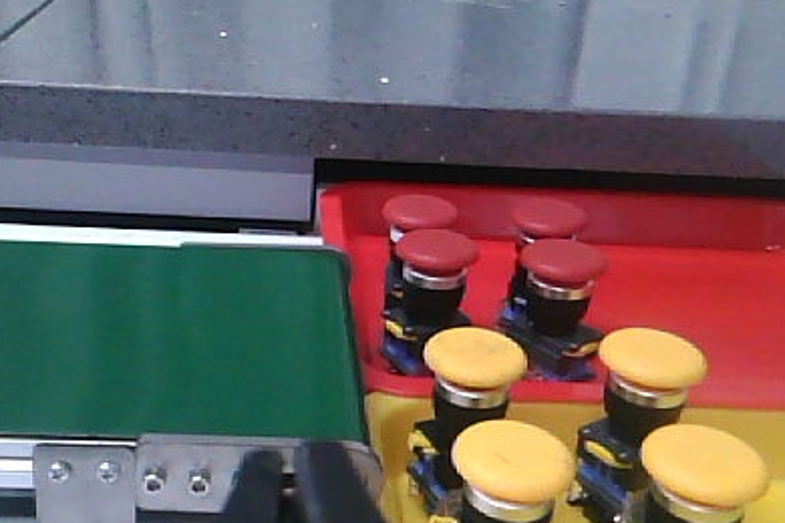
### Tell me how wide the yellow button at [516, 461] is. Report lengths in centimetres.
3.7 centimetres.

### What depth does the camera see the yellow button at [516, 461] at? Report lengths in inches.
12.3 inches.

